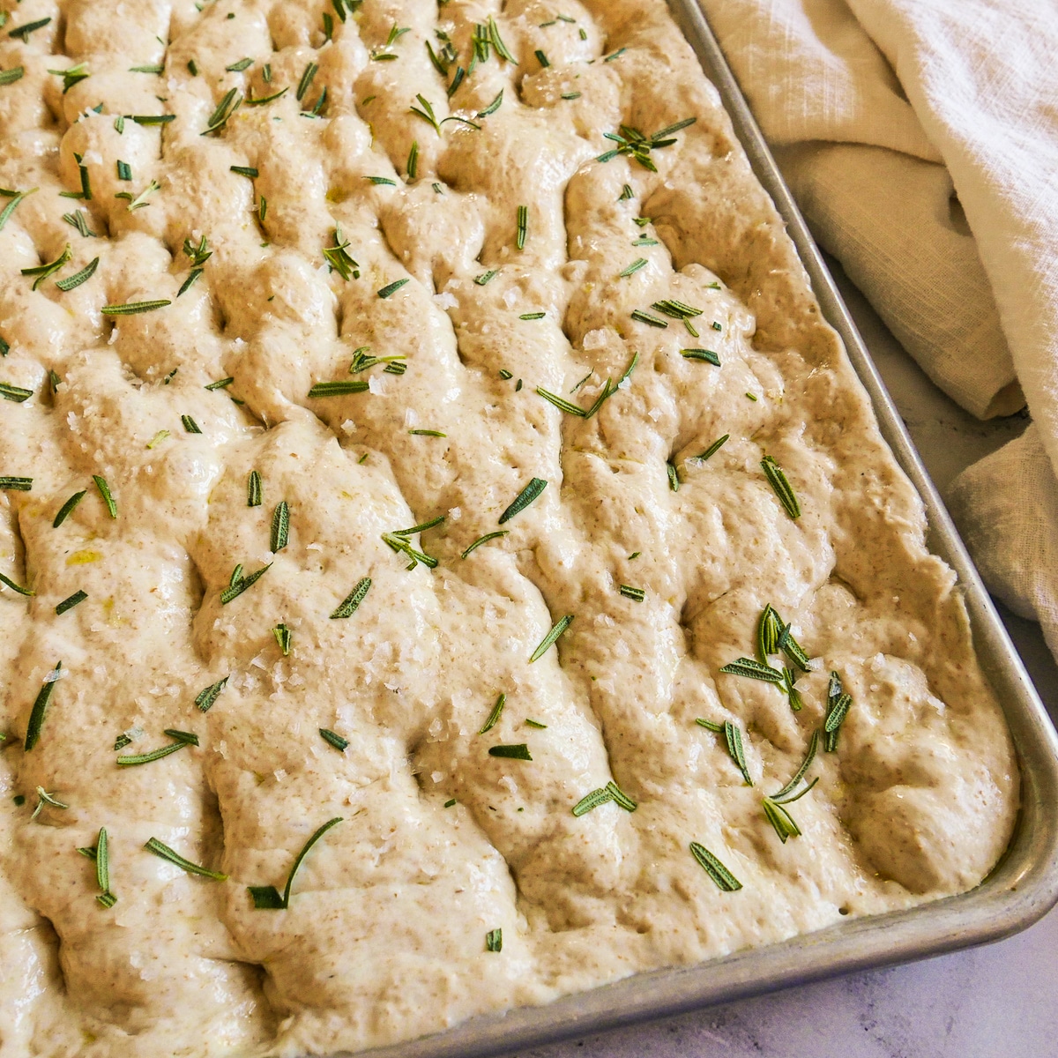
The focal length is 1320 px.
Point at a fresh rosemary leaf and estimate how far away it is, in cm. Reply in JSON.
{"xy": [40, 708], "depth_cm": 29.1}
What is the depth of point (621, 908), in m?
0.284
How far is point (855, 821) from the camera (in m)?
0.302
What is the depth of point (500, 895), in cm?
28.4
